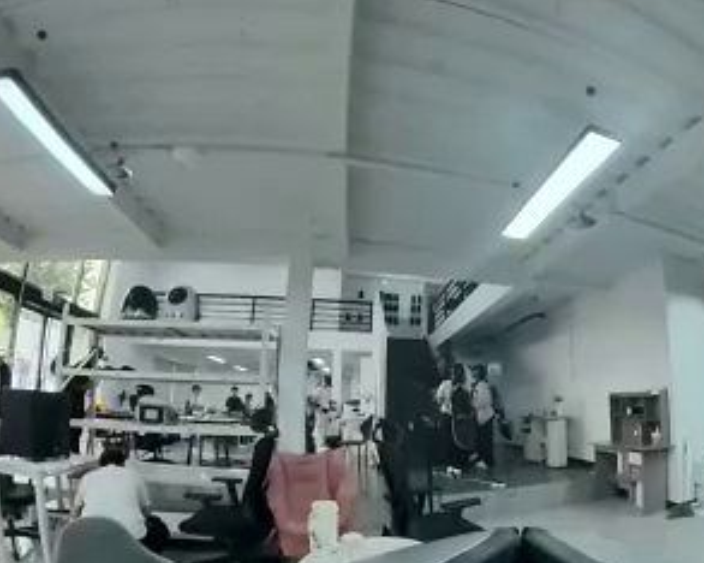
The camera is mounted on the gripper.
The spot at pixel (594,448) and the spot at pixel (455,465) differ in depth, and the closer of them is the spot at pixel (594,448).
The distance from the camera to the spot at pixel (479,78) comes out to 1.82 meters.
The vector from the spot at pixel (455,465) to the spot at pixel (479,78) has a length of 4.34 meters.
Of the two, the spot at pixel (186,244) and the spot at pixel (455,176), the farther is the spot at pixel (186,244).
